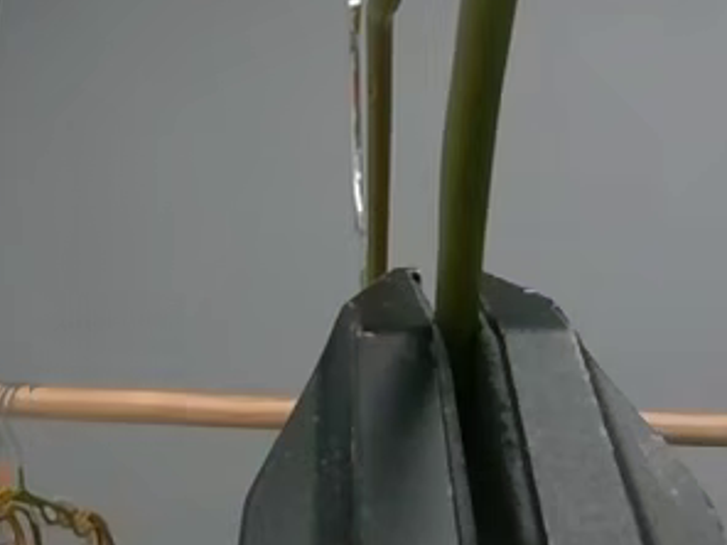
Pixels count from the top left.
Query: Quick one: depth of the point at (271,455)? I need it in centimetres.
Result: 7.1 cm
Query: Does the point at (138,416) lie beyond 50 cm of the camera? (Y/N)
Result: Y
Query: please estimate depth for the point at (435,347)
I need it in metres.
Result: 0.077 m
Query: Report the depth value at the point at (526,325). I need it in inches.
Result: 3.1 in
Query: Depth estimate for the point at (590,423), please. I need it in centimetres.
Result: 7.1 cm
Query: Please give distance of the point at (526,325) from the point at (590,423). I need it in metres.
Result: 0.011 m
